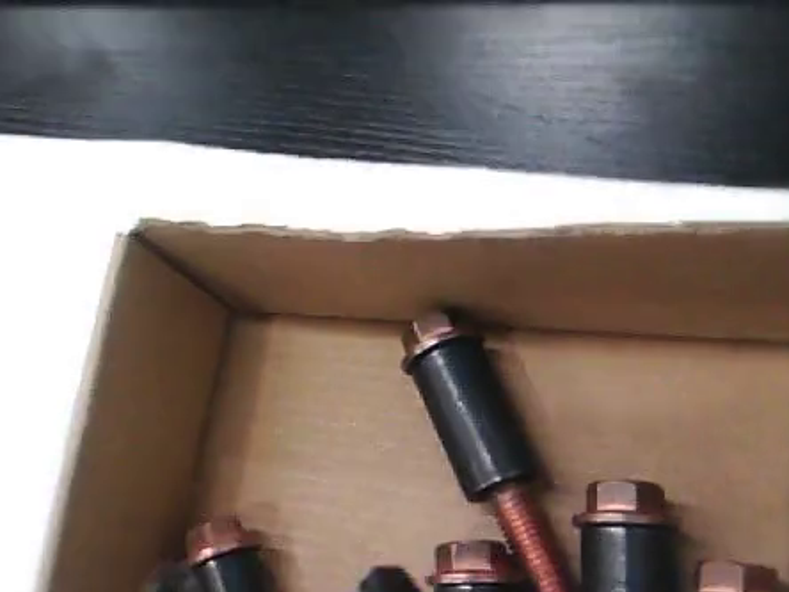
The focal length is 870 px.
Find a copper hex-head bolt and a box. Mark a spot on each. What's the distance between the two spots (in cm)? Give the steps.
Copper hex-head bolt: at (473, 416), depth ≈ 18.9 cm
Box: at (667, 356), depth ≈ 19.4 cm
Difference across the image ≈ 4.5 cm
Depth difference = 19.4 − 18.9 = 0.5 cm
Distance = √(difference across the image² + depth difference²) = √(4.5² + 0.5²) = 4.5 cm
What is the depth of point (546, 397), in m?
0.20
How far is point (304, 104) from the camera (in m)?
0.24
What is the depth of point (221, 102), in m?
0.25
